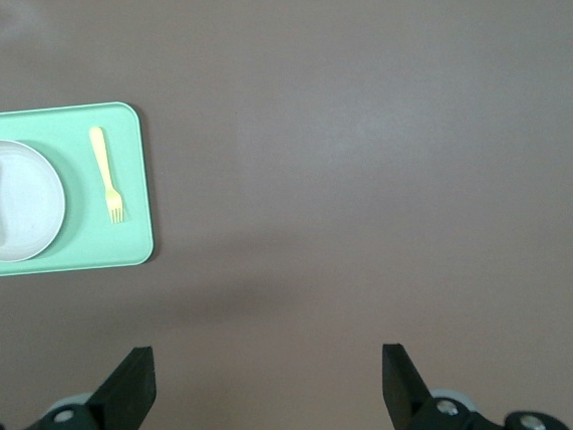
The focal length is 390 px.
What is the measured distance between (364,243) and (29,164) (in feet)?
1.856

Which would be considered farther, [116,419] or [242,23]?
[242,23]

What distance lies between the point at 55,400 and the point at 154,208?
38.2 cm

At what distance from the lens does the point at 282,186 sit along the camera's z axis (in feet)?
2.071

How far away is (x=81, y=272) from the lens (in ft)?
2.161

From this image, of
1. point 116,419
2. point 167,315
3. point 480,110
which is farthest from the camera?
point 167,315

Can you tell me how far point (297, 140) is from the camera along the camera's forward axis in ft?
2.044

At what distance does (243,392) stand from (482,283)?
441 millimetres

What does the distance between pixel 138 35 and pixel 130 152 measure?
0.186 m

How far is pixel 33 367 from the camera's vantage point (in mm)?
678

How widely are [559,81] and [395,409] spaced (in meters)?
0.671

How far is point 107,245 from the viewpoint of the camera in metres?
0.650

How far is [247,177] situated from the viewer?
0.632 meters

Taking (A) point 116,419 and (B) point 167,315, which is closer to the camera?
(A) point 116,419

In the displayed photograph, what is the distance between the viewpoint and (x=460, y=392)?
652mm

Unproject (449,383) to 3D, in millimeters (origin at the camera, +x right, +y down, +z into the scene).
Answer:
(275, 285, 651)

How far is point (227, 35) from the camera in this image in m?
0.612

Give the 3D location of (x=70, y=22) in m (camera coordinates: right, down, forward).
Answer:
(-0.346, -0.309, 0.620)

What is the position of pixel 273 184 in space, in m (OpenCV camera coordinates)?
(-0.021, -0.050, 0.632)

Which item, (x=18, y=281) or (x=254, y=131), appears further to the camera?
(x=18, y=281)

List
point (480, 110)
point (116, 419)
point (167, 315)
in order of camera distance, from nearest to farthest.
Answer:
point (116, 419), point (480, 110), point (167, 315)

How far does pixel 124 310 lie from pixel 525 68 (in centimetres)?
76.3

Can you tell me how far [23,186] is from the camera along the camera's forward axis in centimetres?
64.4
